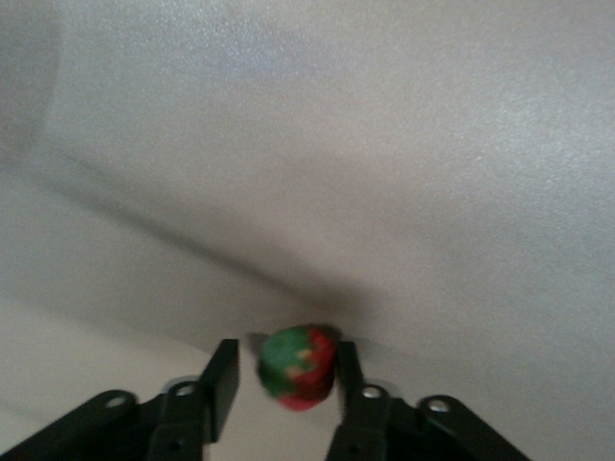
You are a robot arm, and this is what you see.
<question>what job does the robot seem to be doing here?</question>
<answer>grasping a small item</answer>
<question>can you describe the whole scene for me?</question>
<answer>two black gripper fingers with visible screws reach in from the bottom of the view, with a small red and green strawberry-like item between them. the rest is a plain, pale greyish surface with soft shadows and a bit of shine.</answer>
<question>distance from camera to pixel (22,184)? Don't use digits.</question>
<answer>Six inches.</answer>
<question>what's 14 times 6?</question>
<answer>84</answer>
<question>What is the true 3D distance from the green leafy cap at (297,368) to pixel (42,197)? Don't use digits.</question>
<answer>Five inches.</answer>
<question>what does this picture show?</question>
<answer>a black two-fingered gripper is around a small red and green object that looks like a strawberry, over a plain pale surface.</answer>
